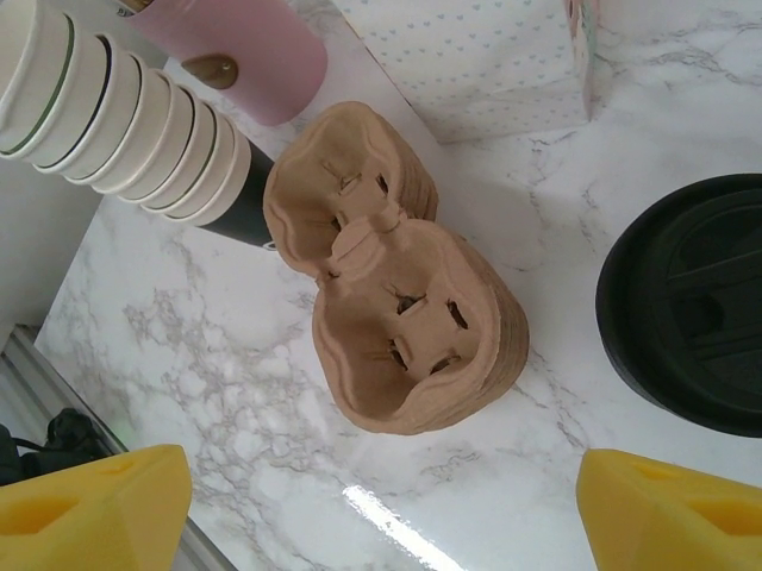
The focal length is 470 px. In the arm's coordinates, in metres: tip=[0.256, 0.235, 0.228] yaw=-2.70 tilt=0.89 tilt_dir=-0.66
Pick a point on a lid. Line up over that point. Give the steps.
Lid: at (679, 303)
Spot straight below the gripper: (565, 459)
Gap right in the picture ≈ 0.062 m
Gap up in the picture ≈ 0.048 m
Picture right, in the arm's axes = (cos(yaw), sin(yaw)) = (cos(-2.70), sin(-2.70)) = (-0.904, -0.427)
Picture up, in the arm's axes = (-sin(yaw), cos(yaw)) = (0.427, -0.904)
Move = gap right × picture right + gap up × picture up = 0.062 × (-0.904, -0.427) + 0.048 × (0.427, -0.904) = (-0.036, -0.070) m
Goal = tip + move = (0.256, 0.235) + (-0.036, -0.070) = (0.220, 0.165) m
Length of the move = √((-0.036)² + (-0.070)²) = 0.079 m
Lined up already (within 0.02 m)? 0.079 ≥ 0.02, so no
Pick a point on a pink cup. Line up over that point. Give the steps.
Pink cup: at (253, 41)
Spot straight below the gripper: (565, 459)
Gap right in the picture ≈ -0.195 m
Gap up in the picture ≈ 0.331 m
Picture right, in the arm's axes = (cos(yaw), sin(yaw)) = (cos(-2.70), sin(-2.70)) = (-0.904, -0.427)
Picture up, in the arm's axes = (-sin(yaw), cos(yaw)) = (0.427, -0.904)
Move = gap right × picture right + gap up × picture up = -0.195 × (-0.904, -0.427) + 0.331 × (0.427, -0.904) = (0.318, -0.216) m
Goal = tip + move = (0.256, 0.235) + (0.318, -0.216) = (0.574, 0.019) m
Length of the move = √(0.318² + (-0.216)²) = 0.384 m
Lined up already (within 0.02 m)? 0.384 ≥ 0.02, so no
